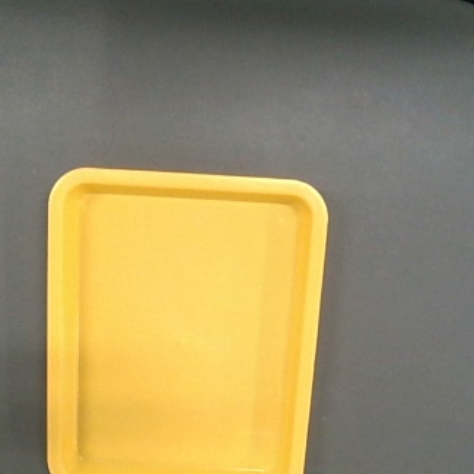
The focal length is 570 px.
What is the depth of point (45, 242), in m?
0.573
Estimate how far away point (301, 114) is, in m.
0.543
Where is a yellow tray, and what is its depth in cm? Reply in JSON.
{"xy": [185, 337], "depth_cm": 58.3}
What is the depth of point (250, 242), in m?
0.564
